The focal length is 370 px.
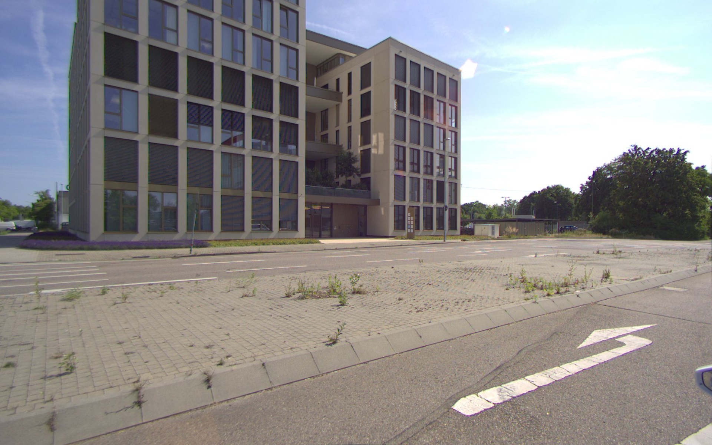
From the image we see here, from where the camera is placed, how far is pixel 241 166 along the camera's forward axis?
105 feet

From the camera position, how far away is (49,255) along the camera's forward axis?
17888mm

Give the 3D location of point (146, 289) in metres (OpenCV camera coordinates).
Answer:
(-3.74, 1.08, 6.44)

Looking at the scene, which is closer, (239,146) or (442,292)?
(442,292)

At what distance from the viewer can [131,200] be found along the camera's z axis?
27.1m

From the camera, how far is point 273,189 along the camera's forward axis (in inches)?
1331

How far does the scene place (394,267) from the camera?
33.4 ft

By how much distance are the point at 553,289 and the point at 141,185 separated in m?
28.4

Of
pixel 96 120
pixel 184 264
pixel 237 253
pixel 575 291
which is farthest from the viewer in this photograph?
pixel 96 120

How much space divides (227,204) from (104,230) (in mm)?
8956

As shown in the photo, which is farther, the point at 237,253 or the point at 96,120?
the point at 96,120

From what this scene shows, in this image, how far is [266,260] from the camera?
1394cm

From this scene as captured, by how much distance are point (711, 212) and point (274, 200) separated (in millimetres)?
85989

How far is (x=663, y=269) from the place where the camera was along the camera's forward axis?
10739 millimetres

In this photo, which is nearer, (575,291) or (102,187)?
(575,291)

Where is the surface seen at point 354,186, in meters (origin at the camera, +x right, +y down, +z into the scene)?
(-0.48, -4.47, 44.28)

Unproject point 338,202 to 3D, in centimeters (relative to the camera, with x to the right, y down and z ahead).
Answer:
(-242, -260, 4385)

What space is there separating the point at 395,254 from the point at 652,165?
60.8m

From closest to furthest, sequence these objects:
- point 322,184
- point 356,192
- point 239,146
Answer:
point 239,146 → point 322,184 → point 356,192

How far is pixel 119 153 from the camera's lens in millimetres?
26243

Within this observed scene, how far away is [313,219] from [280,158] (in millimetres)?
18044

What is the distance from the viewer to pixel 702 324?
551cm

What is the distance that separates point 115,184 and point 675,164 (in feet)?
247
